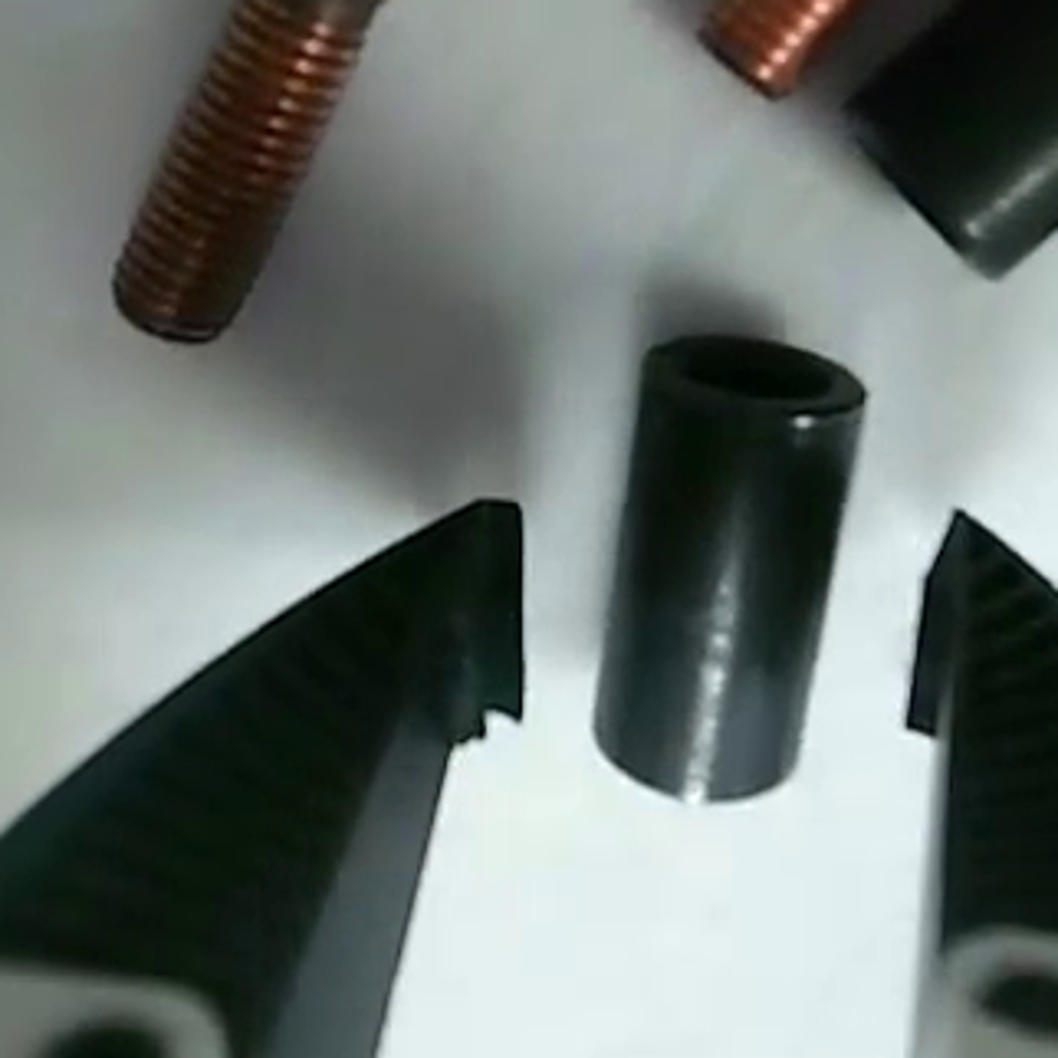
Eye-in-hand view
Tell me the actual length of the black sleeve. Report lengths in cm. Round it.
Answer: 4
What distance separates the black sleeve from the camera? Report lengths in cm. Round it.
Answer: 11
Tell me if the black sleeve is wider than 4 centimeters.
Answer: no
